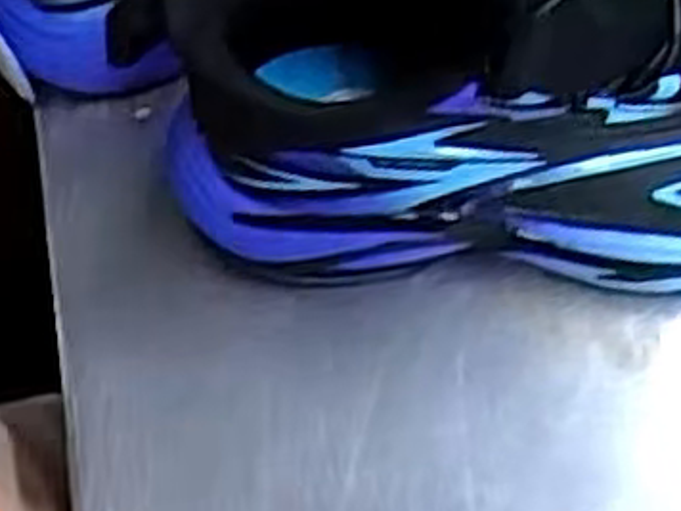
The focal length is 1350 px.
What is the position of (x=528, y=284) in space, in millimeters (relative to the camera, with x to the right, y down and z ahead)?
(52, 8, 375)

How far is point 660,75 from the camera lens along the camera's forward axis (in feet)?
1.045

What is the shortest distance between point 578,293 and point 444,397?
1.83 inches

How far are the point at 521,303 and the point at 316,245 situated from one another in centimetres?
6.0

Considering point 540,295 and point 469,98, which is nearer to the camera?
point 469,98

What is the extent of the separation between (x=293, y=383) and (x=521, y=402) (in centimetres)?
6.1

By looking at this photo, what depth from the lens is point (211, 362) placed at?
372mm

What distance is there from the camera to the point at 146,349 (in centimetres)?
37.5

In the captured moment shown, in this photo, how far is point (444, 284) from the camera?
1.249 ft

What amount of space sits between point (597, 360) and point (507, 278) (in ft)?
0.111

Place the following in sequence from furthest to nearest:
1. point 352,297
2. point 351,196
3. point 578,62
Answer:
point 352,297, point 351,196, point 578,62

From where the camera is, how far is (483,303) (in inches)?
14.81

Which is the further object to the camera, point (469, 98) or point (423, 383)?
point (423, 383)

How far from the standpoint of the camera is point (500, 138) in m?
0.329

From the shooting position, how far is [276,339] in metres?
0.375

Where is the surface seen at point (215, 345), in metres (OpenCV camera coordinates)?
(-0.035, 0.025, 0.375)

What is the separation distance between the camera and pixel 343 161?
0.331 metres

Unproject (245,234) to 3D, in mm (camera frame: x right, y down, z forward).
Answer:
(-25, -6, 362)

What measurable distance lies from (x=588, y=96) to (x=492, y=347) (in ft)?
0.271

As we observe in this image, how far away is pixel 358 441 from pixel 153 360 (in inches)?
2.43

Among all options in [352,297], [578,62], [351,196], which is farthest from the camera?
[352,297]

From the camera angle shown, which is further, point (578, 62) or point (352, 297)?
point (352, 297)

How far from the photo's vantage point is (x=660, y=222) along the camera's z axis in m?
0.348
